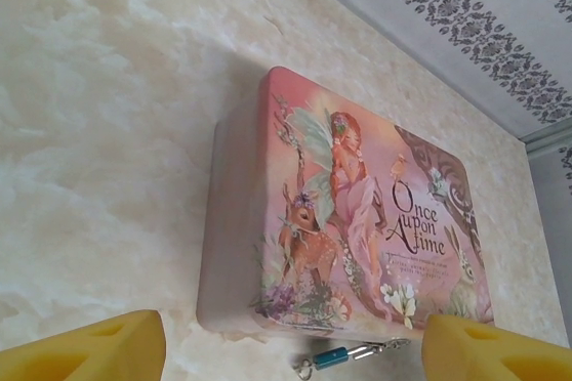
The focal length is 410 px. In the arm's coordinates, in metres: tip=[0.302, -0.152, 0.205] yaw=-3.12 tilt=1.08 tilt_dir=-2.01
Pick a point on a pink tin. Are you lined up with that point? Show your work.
Pink tin: pixel (341, 235)
Going straight down, the gripper lands at: (78, 362)
Error right in the image ≈ 0.125 m
Error up in the image ≈ 0.080 m
Image right, in the arm's axes = (cos(yaw), sin(yaw)) = (cos(-3.12), sin(-3.12)) = (-1.000, -0.022)
Image up, in the arm's axes = (-sin(yaw), cos(yaw)) = (0.022, -1.000)
Move = error right * image right + error up * image up = 0.125 * (-1.000, -0.022) + 0.080 * (0.022, -1.000) = (-0.123, -0.083) m
Target = tip + move = (0.302, -0.152) + (-0.123, -0.083) = (0.179, -0.235) m
Distance to move = sqrt((-0.123)^2 + (-0.083)^2) = 0.148 m
Lined up (within 0.02 m)? 0.148 >= 0.02, so no
